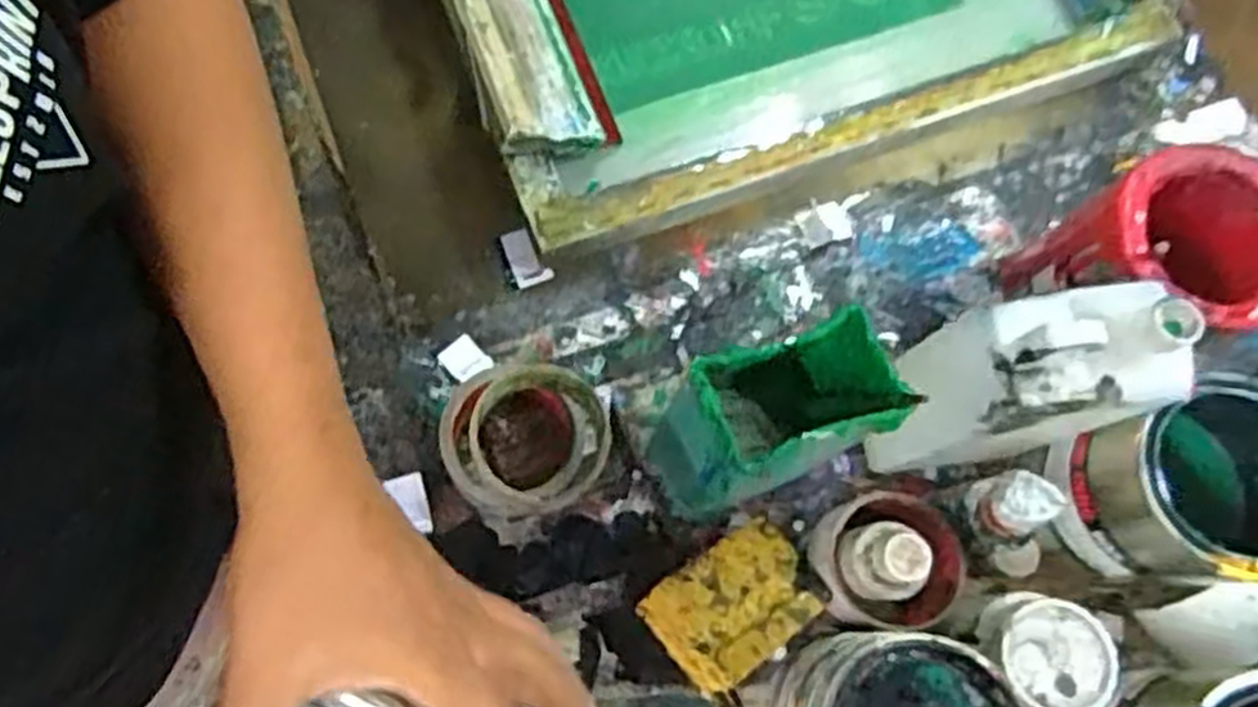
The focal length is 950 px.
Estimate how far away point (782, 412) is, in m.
0.519
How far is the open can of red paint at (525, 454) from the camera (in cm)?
60.9
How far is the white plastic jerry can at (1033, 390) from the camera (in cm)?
54.0
